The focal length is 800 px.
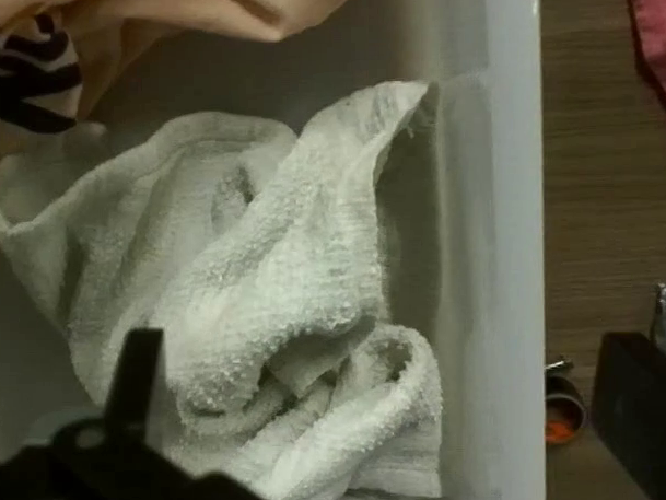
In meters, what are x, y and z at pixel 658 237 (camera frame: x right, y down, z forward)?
(0.235, -0.009, 0.620)

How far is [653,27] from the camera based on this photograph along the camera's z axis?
1.834ft

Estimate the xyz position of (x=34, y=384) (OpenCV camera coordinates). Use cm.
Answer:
(-14.2, 6.4, 36.8)

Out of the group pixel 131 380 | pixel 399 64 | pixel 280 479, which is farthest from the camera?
pixel 399 64

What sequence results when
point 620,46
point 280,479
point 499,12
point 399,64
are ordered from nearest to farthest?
1. point 499,12
2. point 280,479
3. point 399,64
4. point 620,46

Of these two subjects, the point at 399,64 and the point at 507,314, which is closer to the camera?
the point at 507,314

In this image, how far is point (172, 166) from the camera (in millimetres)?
314

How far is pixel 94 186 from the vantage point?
0.950ft

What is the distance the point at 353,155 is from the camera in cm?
27.1

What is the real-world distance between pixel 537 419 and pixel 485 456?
0.029 m

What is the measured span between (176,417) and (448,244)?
0.117 m

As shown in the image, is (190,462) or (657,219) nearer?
(190,462)

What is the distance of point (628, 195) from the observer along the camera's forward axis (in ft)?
1.998

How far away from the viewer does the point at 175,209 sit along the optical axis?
1.050 ft

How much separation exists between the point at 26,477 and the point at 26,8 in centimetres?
17.8

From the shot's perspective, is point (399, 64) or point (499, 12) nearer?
point (499, 12)

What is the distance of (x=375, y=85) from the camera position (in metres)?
0.319

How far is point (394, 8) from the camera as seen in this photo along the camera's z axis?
12.09 inches

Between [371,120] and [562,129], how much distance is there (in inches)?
13.62

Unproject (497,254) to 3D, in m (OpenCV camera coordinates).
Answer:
(0.048, 0.001, 0.245)

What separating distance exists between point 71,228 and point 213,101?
78mm

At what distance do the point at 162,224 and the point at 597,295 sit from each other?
0.417 meters

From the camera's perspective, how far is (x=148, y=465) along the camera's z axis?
0.105m
